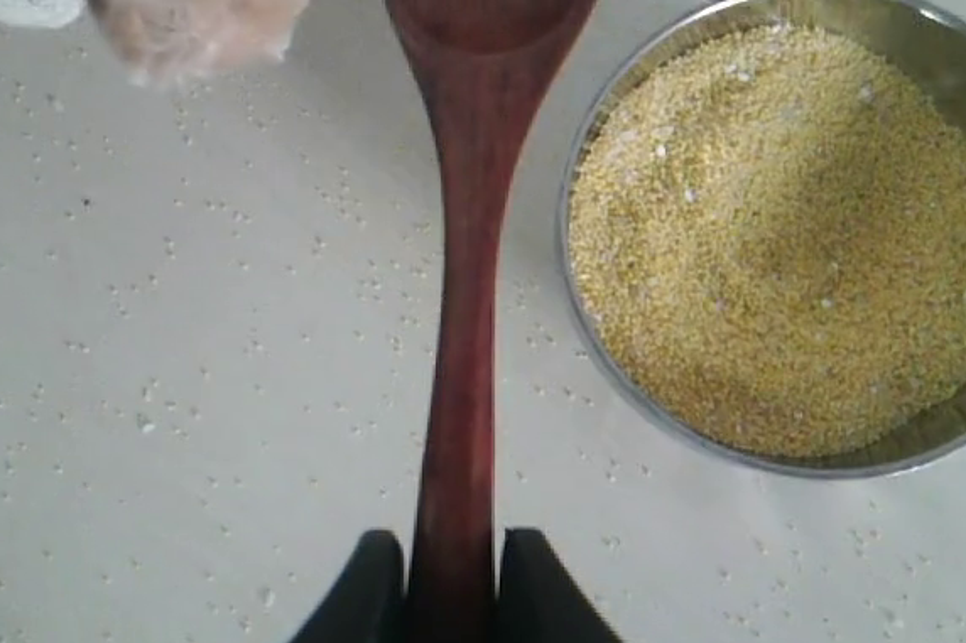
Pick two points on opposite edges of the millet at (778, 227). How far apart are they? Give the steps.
True span ≈ 12.3 cm
Edges: (680, 56), (894, 428)
Apparent span = sqrt((894 - 680)^2 + (428 - 56)^2) = 429 px
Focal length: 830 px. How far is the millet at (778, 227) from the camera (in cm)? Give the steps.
Distance = focal length * true span / apparent span = 830 * 12.3 / 429 = 23.8 cm
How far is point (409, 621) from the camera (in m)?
0.100
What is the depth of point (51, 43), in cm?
31.0
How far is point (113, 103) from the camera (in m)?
0.306
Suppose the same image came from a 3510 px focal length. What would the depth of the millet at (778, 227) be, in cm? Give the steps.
Distance = focal length * true span / apparent span = 3510 * 12.3 / 429 = 100.6 cm
